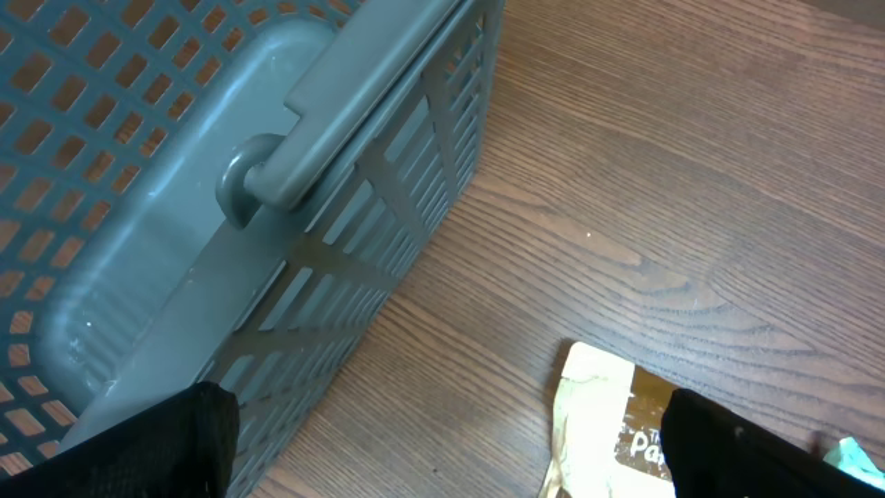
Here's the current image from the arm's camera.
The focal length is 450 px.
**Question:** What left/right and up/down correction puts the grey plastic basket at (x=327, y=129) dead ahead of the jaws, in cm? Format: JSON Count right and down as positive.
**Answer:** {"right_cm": -2.8, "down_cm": -5.0}

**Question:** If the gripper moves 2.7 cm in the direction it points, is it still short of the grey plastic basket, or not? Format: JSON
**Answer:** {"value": true}

